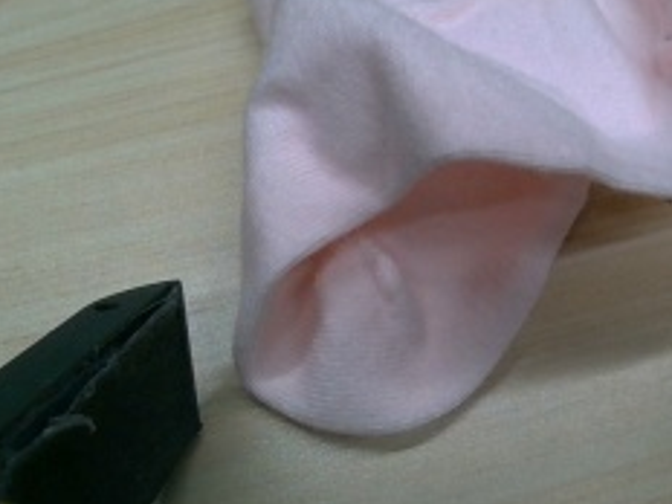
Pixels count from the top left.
<question>Based on this photo, what's the distance between point 375,409 and point 120,421?
[A] 62 mm
[B] 36 mm
[C] 21 mm
[D] 13 mm</question>
<answer>B</answer>
<question>Based on this photo, what's the distance between point 1,276 and point 441,467?
[A] 281 mm
[B] 153 mm
[C] 45 mm
[D] 83 mm</question>
<answer>D</answer>
<question>Based on this photo, what's the distance between point 615,349 and point 566,146?
[A] 68 mm
[B] 38 mm</question>
<answer>B</answer>
<question>How far off is point 1,276 from whoever took this picture?
[A] 472 mm
[B] 238 mm
[C] 120 mm
[D] 937 mm</question>
<answer>C</answer>
<question>Which of point 299,409 or point 120,421 is the shorter distance from the camera?
[A] point 299,409
[B] point 120,421</question>
<answer>B</answer>
<question>Estimate how far from the lens point 615,349 is.
[A] 95 mm
[B] 206 mm</question>
<answer>A</answer>
